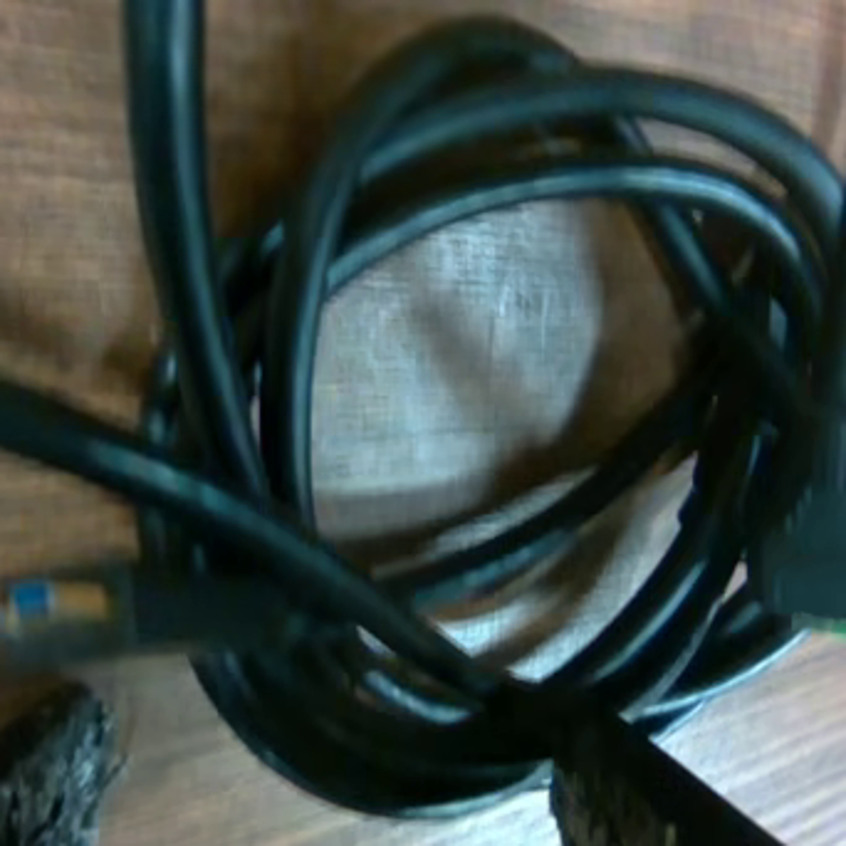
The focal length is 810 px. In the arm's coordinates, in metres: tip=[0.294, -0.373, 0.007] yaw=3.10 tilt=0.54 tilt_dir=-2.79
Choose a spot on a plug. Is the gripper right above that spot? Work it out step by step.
Plug: at (839, 552)
Going straight down, the gripper lands at: (312, 711)
Error right in the picture ≈ 0.059 m
Error up in the picture ≈ 0.020 m
Picture right, in the arm's axes = (cos(yaw), sin(yaw)) = (cos(3.10), sin(3.10)) = (-0.999, 0.042)
Picture up, in the arm's axes = (-sin(yaw), cos(yaw)) = (-0.042, -0.999)
Move = error right × picture right + error up × picture up = 0.059 × (-0.999, 0.042) + 0.020 × (-0.042, -0.999) = (-0.060, -0.018) m
Target = tip + move = (0.294, -0.373) + (-0.060, -0.018) = (0.234, -0.391) m
Distance to move = √((-0.060)² + (-0.018)²) = 0.063 m
Lined up (within 0.02 m)? 0.063 ≥ 0.02, so no
